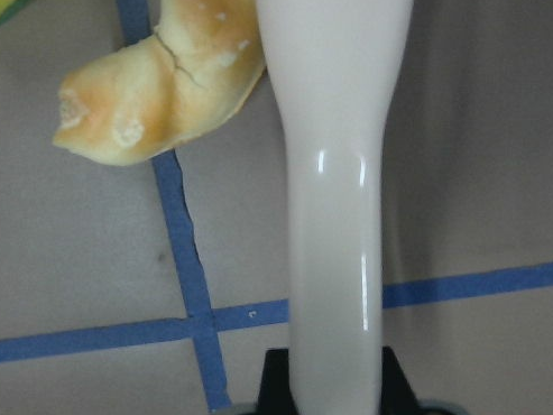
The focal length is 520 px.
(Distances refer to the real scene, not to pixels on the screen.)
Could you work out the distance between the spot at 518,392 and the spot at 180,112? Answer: 17 cm
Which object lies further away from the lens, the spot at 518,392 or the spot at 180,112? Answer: the spot at 518,392
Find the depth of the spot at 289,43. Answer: 13 cm
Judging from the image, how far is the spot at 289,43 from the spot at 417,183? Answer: 8 cm
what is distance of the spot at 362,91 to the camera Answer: 12 cm
